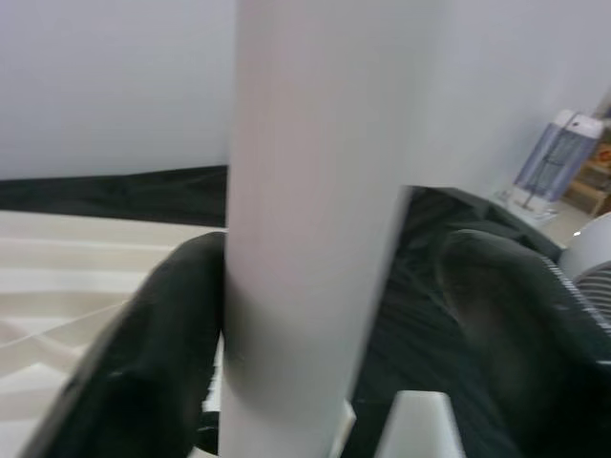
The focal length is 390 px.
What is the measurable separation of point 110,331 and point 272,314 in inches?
1.10

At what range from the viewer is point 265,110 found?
0.065 metres

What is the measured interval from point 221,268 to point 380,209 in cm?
3.6

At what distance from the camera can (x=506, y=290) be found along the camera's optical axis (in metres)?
0.071

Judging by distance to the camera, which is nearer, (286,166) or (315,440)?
(286,166)

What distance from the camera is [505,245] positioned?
0.082 meters

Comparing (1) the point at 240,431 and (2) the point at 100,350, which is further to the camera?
(1) the point at 240,431

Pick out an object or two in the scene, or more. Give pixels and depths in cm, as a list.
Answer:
- leg [305,239]: 6.9 cm

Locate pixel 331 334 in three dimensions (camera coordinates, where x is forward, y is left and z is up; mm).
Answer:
(78, -4, -21)

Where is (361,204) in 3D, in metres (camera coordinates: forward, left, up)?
(0.069, -0.009, 0.004)

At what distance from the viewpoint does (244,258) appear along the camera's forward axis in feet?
0.243

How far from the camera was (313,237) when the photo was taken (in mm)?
69

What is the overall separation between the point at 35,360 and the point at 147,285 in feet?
1.017

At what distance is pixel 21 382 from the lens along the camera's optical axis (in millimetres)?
287

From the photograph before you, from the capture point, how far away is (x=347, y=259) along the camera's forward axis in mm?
73

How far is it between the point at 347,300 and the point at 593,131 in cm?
129.5

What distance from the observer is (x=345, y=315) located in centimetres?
7.8
